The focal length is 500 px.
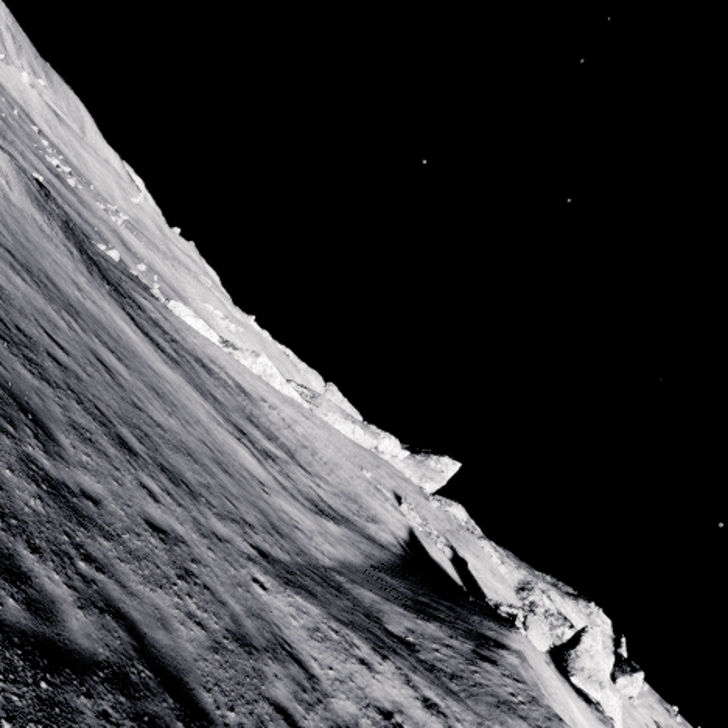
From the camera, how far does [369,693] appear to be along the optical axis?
380 inches

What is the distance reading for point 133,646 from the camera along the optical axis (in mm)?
4980

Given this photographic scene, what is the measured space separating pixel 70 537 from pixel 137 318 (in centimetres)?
1824

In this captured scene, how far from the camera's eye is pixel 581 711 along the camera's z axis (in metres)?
24.0

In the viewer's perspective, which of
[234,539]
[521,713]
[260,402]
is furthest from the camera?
[260,402]

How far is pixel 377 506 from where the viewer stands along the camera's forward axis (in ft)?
110

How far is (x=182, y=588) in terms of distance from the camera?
7017mm

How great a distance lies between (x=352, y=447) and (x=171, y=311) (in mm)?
17907

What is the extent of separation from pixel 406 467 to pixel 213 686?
48.5 m

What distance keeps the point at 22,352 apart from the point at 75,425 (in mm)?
1649

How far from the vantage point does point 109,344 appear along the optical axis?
568 inches

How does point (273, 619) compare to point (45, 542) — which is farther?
point (273, 619)

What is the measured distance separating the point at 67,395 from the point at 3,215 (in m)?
9.46

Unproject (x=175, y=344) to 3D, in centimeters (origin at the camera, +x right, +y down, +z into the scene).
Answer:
(-952, -94, 2558)

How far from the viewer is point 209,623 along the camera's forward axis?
6921 millimetres

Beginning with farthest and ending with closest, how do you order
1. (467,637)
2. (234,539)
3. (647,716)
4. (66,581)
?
1. (647,716)
2. (467,637)
3. (234,539)
4. (66,581)

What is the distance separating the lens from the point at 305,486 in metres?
24.3

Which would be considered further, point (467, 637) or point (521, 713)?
point (467, 637)

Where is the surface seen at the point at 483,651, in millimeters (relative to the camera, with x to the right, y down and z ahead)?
(4018, 9678, 16543)

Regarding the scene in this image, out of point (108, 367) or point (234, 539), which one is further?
point (108, 367)

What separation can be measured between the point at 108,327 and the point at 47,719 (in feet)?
46.7

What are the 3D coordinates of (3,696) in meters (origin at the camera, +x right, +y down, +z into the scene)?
(-2.27, 2.11, 3.23)

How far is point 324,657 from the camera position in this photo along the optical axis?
9485 mm
